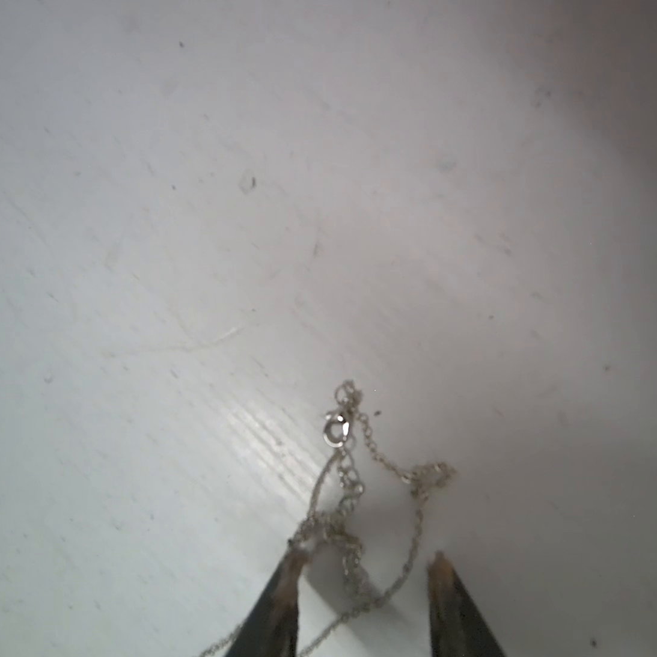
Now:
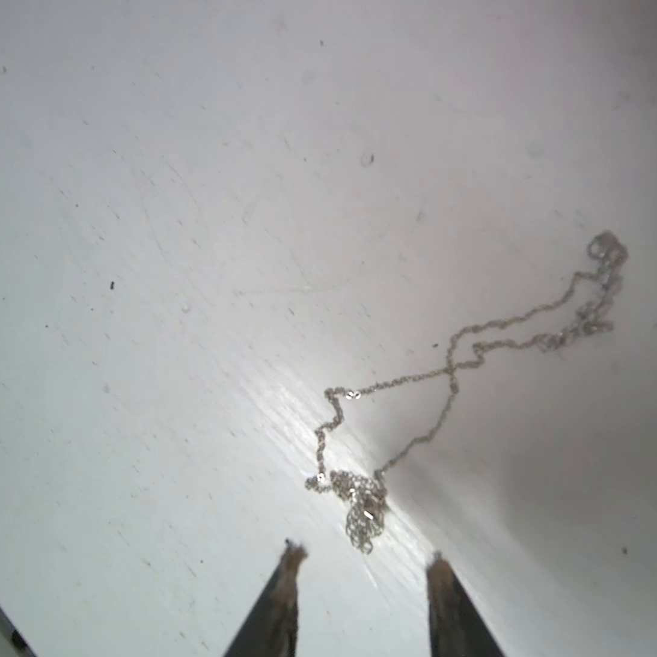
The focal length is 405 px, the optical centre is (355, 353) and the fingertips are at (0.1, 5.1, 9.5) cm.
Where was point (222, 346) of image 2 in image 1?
[95, 421]
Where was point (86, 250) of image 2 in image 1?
out of view
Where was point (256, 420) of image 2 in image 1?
[143, 510]
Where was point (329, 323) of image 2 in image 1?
[220, 386]
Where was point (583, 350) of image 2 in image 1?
[525, 401]
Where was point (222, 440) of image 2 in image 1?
[105, 537]
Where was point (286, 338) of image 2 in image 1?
[171, 407]
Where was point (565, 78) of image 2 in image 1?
[471, 75]
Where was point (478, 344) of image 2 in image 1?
[402, 403]
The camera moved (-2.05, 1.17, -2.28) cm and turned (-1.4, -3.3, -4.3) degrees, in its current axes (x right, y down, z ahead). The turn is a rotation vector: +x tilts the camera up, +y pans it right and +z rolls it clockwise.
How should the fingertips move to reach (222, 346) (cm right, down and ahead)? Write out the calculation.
Match in image 1: (95, 421)
Lens distortion: small
With the camera's turn undone = (95, 421) rotated by (1.4, 3.3, 4.3) degrees = (124, 391)
Parallax in x = 124 − 222 = -98 px
Pixels from centre = 124 − 355 = -231 px
Depth = (focal length × move right − pixels from centre × move ahead) / parallax = (405 × (-2.05) − (-231) × (-2.28)) / (-98) = (-830.25 − 526.68) / (-98) = -1356.93 / (-98) = 13.8 cm
Right of the camera = (x − centre x) × depth / focal length = (222 − 355) × 13.8 / 405 = -4.5 cm
Down from the camera = (y − centre y) × depth / focal length = (346 − 353) × 13.8 / 405 = -0.2 cm
From the fingertips = (right, down, depth) − fingertips = (-4.5, -0.2, 13.8) − (0.1, 5.1, 9.5) = (-4.6, -5.3, 4.3) cm
Is that point where the fingertips would close? no
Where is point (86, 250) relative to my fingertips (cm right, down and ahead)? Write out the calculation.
Match in image 1: out of view, so can't triangulate
Depth ≈ 14.9 cm
Right of the camera ≈ -9.9 cm
Down from the camera ≈ -3.5 cm
From the fingertips = (right, down, depth) − fingertips = (-9.9, -3.5, 14.9) − (0.1, 5.1, 9.5) = (-10.0, -8.6, 5.4) cm
Is that point where the fingertips would close? no
